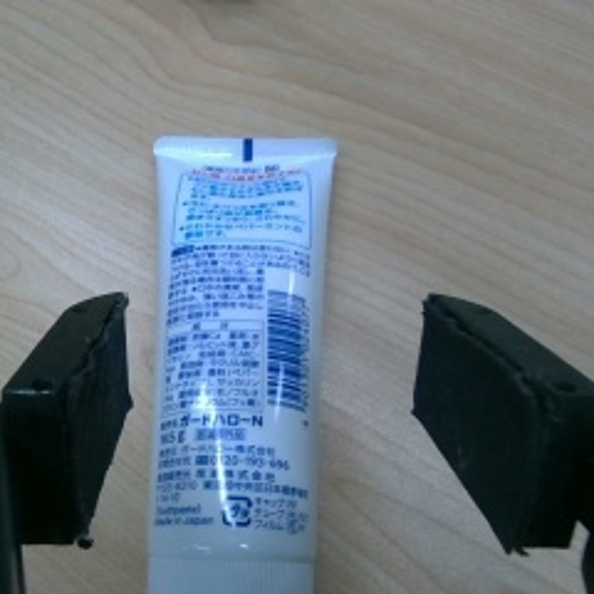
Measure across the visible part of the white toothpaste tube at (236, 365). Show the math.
True span ≈ 4.1 cm
Edge pixels: (158, 364), (316, 367)
Span in pixels = √((316 - 158)² + (367 - 364)²) = 158 px
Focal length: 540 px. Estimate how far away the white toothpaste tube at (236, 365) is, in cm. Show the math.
Distance from the camera = focal length · true span / span in pixels = 540 · 4.1 / 158 = 14.0 cm
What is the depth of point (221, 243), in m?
0.149
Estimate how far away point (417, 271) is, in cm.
17.0
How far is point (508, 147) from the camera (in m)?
0.184
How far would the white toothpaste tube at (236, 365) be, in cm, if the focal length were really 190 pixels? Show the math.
Distance from the camera = focal length · true span / span in pixels = 190 · 4.1 / 158 = 4.9 cm
